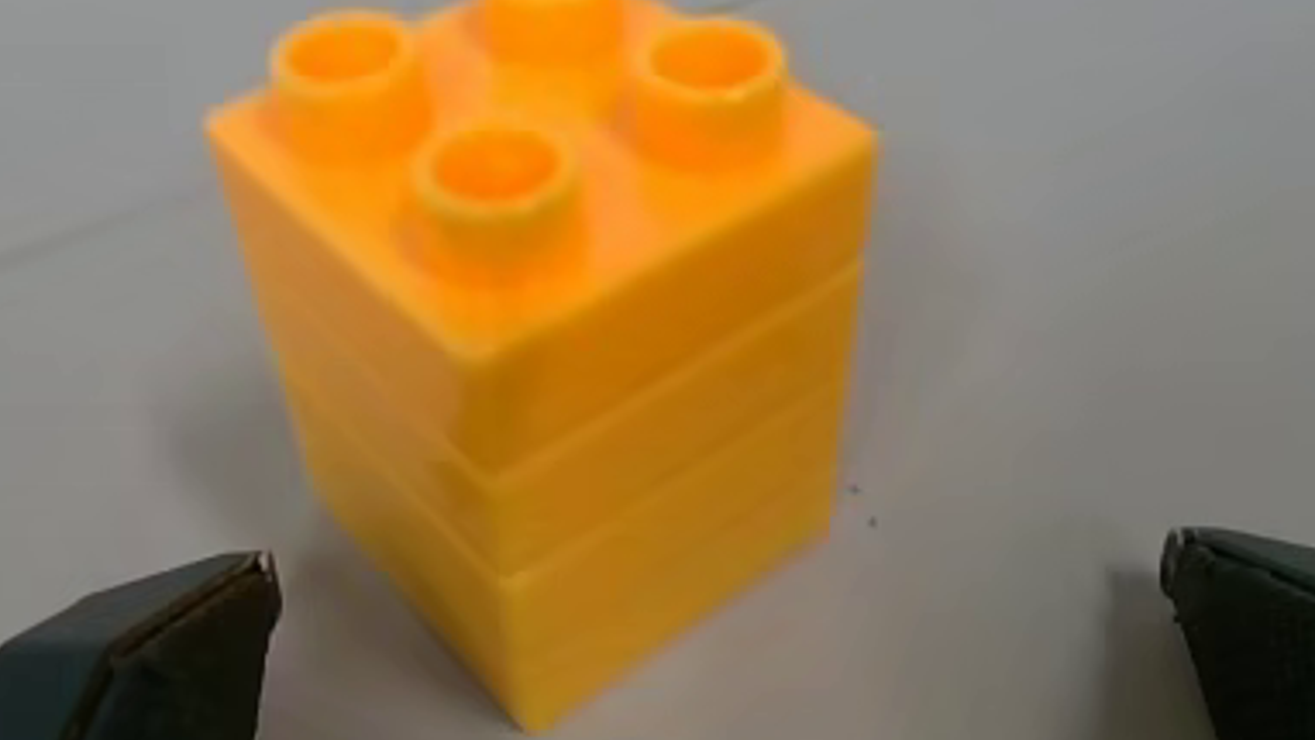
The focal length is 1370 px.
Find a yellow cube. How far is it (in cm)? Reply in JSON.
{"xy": [545, 400], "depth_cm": 8.2}
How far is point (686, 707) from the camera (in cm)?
10.5
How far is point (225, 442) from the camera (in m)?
0.124
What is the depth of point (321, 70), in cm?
9.0
